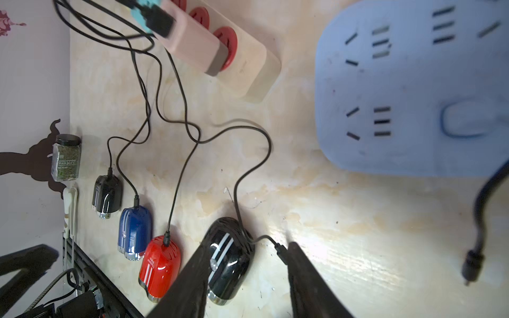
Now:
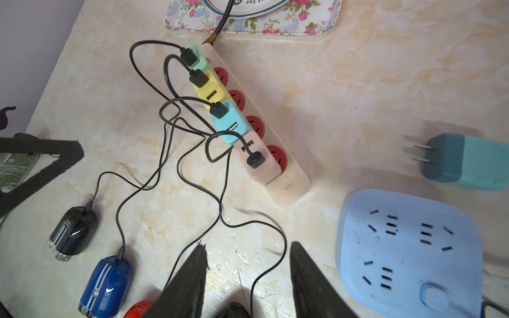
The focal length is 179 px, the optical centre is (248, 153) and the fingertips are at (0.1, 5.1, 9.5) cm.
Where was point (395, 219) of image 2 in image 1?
[385, 31]
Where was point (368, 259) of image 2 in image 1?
[351, 107]
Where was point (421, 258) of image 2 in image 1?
[436, 68]
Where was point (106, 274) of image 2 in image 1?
[127, 220]
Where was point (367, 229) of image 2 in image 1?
[344, 66]
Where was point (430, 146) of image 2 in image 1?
out of view
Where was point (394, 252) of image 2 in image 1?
[389, 79]
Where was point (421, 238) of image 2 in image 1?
[434, 37]
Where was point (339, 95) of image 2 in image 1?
out of view
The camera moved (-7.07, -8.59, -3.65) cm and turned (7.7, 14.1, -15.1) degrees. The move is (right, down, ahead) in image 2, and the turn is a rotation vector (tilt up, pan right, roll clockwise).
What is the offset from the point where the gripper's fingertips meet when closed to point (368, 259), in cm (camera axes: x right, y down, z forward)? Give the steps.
Same point in image 1: (351, 107)
Lens distortion: small, but non-square pixels can throw off triangulation
Depth ~ 16.0 cm
Right of the camera ~ 10.8 cm
Down from the camera ~ 8.9 cm
From the fingertips = (right, down, depth) - fingertips = (10.8, 8.9, 16.0) - (0.1, 5.1, 9.5) = (10.7, 3.8, 6.5) cm
Between the fingers? no
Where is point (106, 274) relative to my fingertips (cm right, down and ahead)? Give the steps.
Same point in image 1: (127, 220)
Lens distortion: small
Corrected for the turn = (127, 220) rotated by (-7.7, -14.1, 15.1) degrees = (14, 218)
Shift in x = 14 - 106 = -92 px
Pixels from centre = 14 - 248 = -234 px
Depth = (focal length * move right - pixels from centre * move ahead) / shift = (179 * (-7.07) - (-234) * (-3.65)) / (-92) = (-1265.53 - 854.1) / (-92) = -2119.63 / (-92) = 23.0 cm
Right of the camera ~ -18.2 cm
Down from the camera ~ 14.7 cm
From the fingertips = (right, down, depth) - fingertips = (-18.2, 14.7, 23.0) - (0.1, 5.1, 9.5) = (-18.3, 9.6, 13.5) cm
Between the fingers? no
